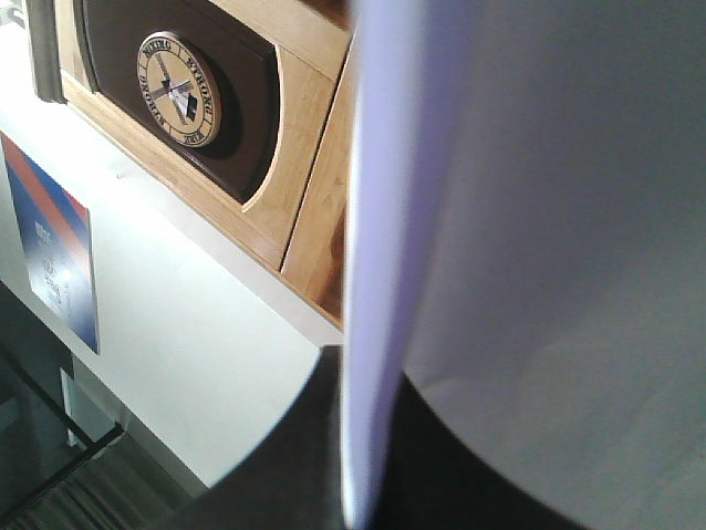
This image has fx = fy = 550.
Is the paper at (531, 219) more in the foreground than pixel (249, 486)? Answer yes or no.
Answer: no
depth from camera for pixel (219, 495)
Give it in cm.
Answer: 6.6 cm
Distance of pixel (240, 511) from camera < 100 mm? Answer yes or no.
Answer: yes
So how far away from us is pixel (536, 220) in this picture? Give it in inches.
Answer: 14.6 in
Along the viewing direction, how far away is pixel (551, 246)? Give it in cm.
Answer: 37.7 cm
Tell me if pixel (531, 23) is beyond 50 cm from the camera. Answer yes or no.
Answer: no
